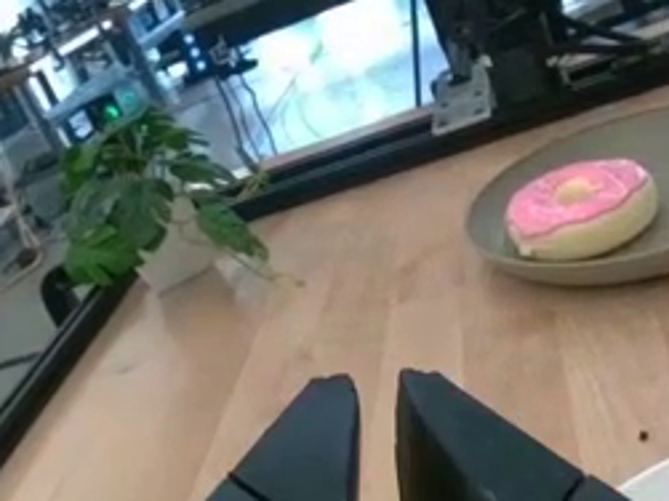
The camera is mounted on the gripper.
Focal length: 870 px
Q1. In this picture, how far from the camera is the surface at (563, 438) (centimeters)?
A1. 37.0 cm

Q2. In this picture, how far from the camera is the surface at (214, 481) (centimeters)?
A2. 43.8 cm

Q3. In this picture, how far from the camera is the surface at (139, 257) (centimeters)?
A3. 64.5 cm

